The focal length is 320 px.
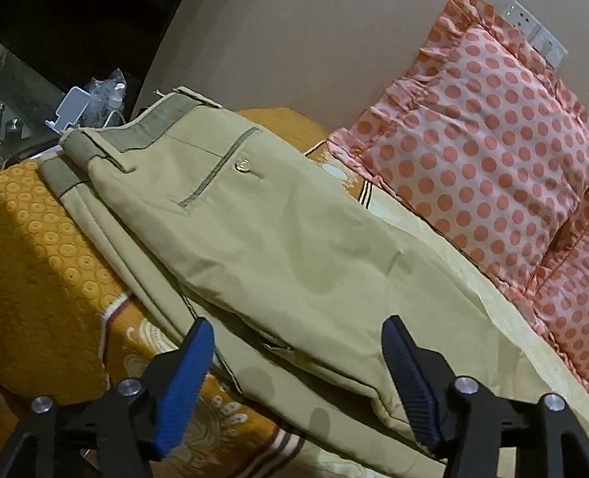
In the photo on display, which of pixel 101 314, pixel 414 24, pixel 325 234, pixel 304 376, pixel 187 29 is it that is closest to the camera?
pixel 101 314

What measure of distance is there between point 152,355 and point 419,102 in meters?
0.506

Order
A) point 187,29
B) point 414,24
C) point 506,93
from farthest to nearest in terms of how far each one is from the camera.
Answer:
1. point 187,29
2. point 414,24
3. point 506,93

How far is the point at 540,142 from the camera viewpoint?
411 millimetres

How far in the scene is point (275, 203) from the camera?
20.9 centimetres

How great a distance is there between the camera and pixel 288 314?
14.4 cm

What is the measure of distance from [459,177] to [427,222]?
0.089 metres

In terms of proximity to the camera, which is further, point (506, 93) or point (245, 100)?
point (245, 100)

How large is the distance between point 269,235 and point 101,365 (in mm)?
119

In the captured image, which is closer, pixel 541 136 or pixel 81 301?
pixel 81 301

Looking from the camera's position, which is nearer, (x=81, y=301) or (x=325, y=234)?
(x=81, y=301)

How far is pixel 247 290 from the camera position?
14.5 cm

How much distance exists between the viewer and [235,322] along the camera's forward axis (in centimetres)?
14.4

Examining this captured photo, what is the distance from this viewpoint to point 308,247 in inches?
7.82

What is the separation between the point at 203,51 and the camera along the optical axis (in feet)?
1.945

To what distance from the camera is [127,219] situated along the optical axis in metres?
0.146

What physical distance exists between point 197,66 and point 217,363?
2.190 ft

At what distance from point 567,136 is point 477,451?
613 mm

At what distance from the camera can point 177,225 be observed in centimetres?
15.4

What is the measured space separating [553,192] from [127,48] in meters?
0.802

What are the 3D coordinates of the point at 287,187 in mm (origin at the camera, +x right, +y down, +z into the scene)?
(-5, -35, 223)

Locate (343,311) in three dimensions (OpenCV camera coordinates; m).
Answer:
(0.027, 0.040, 0.175)

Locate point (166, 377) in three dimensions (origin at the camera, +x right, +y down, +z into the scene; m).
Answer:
(-0.034, 0.037, 0.076)
